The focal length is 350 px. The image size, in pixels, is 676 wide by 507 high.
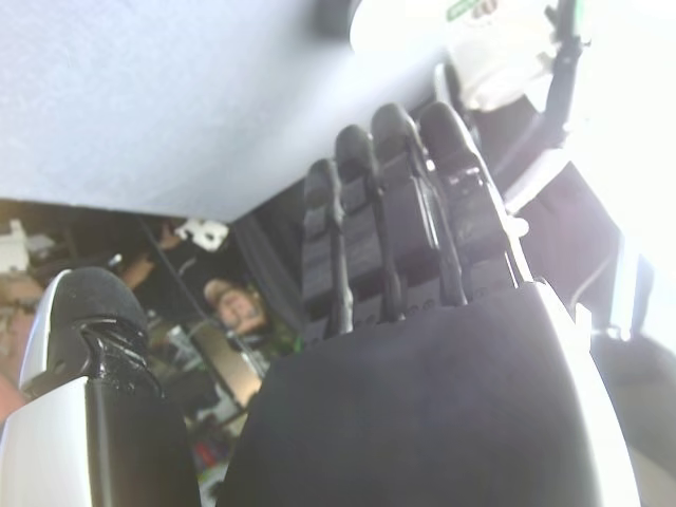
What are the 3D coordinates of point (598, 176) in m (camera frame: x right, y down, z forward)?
(0.371, -0.146, 0.544)

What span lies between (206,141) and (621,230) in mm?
607

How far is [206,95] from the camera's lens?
32.1 cm

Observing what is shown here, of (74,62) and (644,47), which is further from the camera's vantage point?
(644,47)

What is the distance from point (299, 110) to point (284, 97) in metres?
0.06

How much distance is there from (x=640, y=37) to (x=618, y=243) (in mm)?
287

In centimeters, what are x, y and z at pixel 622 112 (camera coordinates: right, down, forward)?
(37.0, -22.3, 48.7)

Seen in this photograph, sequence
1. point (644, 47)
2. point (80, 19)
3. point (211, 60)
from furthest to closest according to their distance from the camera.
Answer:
1. point (644, 47)
2. point (211, 60)
3. point (80, 19)

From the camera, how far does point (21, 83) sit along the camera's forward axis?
0.651ft

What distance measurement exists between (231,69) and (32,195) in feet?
0.69

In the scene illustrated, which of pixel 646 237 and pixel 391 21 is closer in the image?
pixel 391 21

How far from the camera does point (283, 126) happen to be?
485 millimetres

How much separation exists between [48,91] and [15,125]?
0.117ft

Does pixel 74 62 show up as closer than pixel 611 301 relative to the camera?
Yes

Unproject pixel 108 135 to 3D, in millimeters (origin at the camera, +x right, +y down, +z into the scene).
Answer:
(-214, -113, 290)

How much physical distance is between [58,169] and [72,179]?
0.081ft

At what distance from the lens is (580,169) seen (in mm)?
563

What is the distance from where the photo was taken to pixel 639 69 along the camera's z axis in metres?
0.45

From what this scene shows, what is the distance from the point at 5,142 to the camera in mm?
230

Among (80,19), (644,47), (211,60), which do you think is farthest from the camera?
(644,47)

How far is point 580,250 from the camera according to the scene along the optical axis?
594 mm

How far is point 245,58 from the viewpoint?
0.31 meters

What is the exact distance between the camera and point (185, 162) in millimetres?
412
